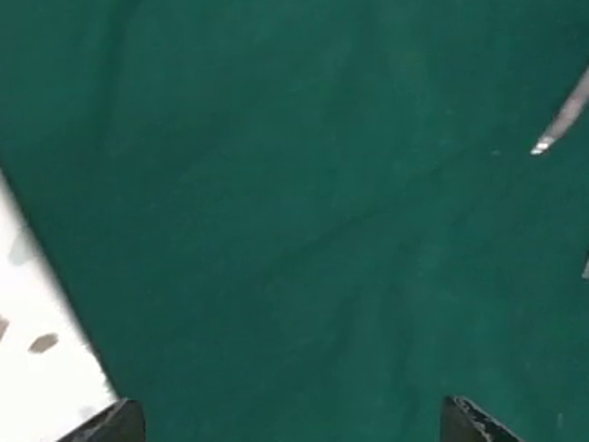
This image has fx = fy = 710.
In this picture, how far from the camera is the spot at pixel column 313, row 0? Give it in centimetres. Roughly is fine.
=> Around 32 cm.
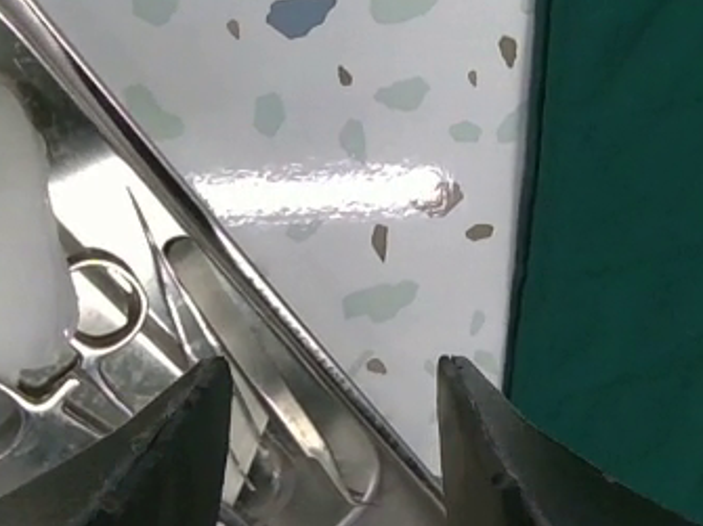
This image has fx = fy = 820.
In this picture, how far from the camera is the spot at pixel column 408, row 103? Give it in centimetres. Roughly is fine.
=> Around 24 cm.
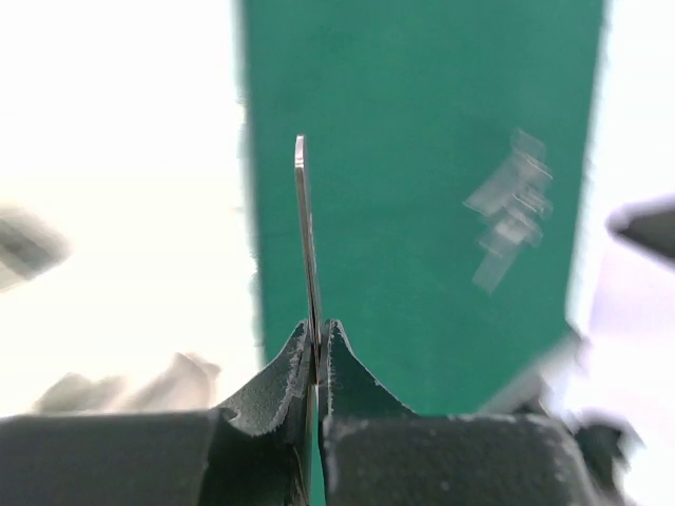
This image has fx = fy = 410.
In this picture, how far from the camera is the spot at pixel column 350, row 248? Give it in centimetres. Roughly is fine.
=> Around 31 cm.
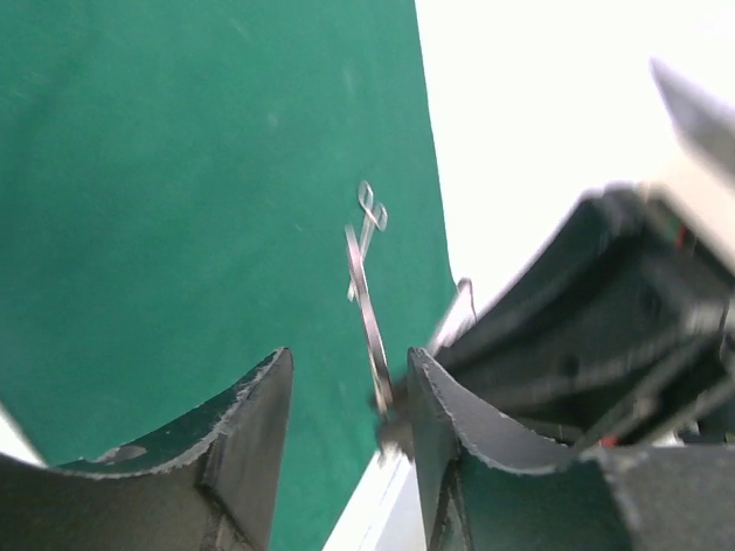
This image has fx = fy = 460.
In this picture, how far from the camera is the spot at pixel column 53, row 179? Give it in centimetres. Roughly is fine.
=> Around 21 cm.
